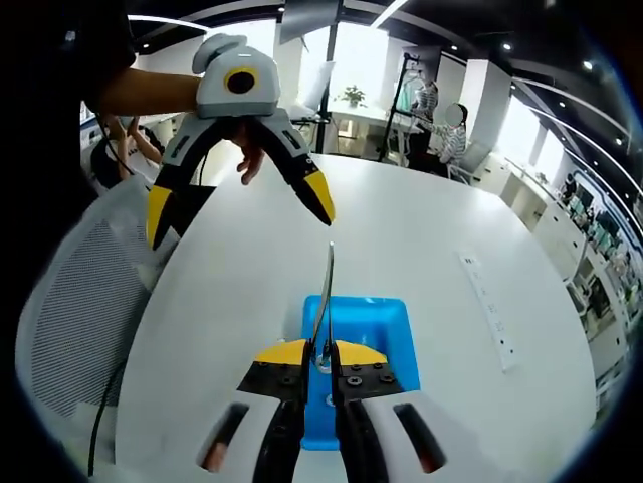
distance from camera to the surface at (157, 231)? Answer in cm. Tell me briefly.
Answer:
Looks like 12.4cm.
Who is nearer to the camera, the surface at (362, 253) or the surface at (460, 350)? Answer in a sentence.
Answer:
Pretty sure it's the surface at (460, 350).
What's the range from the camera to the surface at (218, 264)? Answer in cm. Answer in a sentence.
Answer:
It's roughly 31.3cm from the lens.
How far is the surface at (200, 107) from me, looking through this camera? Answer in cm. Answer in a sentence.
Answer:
The camera is 13.3cm from the surface at (200, 107).
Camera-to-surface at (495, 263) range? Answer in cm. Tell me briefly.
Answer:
Roughly 40.3cm from the viewpoint.
